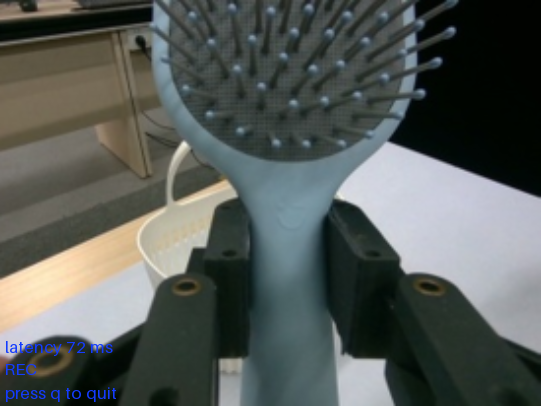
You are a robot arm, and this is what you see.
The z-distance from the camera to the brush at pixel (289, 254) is 92 millimeters.
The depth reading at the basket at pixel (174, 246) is 296 millimeters.
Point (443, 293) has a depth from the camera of 70 millimeters.
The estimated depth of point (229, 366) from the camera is 274 millimeters.
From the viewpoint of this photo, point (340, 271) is 86 millimeters away.
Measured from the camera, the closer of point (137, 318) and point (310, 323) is point (310, 323).
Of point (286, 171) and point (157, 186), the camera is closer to point (286, 171).
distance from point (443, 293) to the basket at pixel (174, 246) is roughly 253 millimeters
